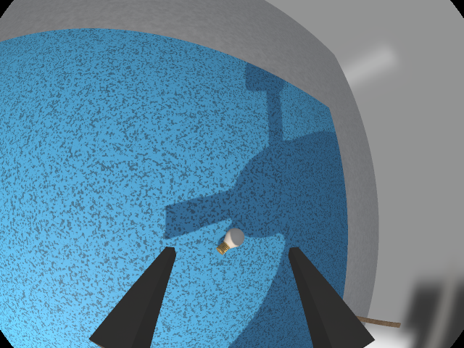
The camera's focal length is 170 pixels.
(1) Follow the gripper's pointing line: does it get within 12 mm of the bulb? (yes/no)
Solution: No
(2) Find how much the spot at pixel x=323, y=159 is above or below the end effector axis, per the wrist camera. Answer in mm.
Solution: Up 24 mm
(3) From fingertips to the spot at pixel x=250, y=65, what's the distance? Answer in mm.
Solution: Roughly 334 mm
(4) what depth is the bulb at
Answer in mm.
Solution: Roughly 192 mm
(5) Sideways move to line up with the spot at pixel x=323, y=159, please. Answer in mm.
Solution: Right 213 mm
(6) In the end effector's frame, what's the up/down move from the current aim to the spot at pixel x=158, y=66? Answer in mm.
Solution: Up 192 mm
